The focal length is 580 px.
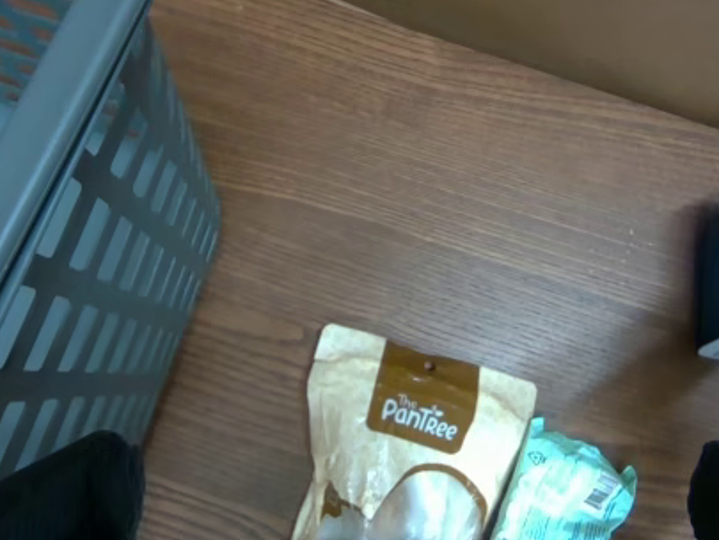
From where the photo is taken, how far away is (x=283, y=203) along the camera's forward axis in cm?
43.3

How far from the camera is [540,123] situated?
0.441m

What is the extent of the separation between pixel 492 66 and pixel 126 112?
1.074ft

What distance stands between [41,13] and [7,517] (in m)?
0.285

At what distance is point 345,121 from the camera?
44.6cm

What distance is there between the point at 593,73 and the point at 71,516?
459 mm

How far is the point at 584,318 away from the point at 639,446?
9.6cm

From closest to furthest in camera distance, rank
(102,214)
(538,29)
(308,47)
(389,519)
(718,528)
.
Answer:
(718,528) < (102,214) < (389,519) < (538,29) < (308,47)

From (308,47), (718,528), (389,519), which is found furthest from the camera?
(308,47)

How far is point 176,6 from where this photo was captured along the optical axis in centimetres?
47.0

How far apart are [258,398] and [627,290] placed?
27.7 centimetres

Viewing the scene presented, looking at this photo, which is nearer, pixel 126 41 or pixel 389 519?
pixel 126 41

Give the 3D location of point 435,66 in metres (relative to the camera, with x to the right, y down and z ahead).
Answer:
(0.061, -0.162, 0.454)

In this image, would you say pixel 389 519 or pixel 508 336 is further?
pixel 508 336

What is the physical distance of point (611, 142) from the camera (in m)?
0.436

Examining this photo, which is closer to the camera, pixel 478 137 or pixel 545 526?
pixel 545 526

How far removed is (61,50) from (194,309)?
0.284 meters

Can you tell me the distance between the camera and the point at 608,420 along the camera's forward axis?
394 millimetres

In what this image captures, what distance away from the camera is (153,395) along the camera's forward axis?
357 mm

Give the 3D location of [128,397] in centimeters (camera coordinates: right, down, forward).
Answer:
(-11.9, 6.6, 31.2)

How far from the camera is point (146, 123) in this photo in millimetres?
226

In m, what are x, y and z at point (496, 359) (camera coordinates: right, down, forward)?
(0.098, 0.064, 0.404)

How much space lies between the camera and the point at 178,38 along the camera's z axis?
0.463m
